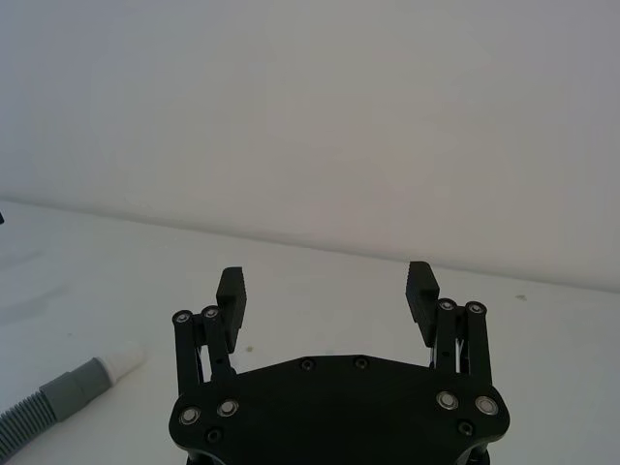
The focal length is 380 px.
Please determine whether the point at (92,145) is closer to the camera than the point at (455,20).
no

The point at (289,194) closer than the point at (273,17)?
no

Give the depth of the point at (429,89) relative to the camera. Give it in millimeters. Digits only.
347

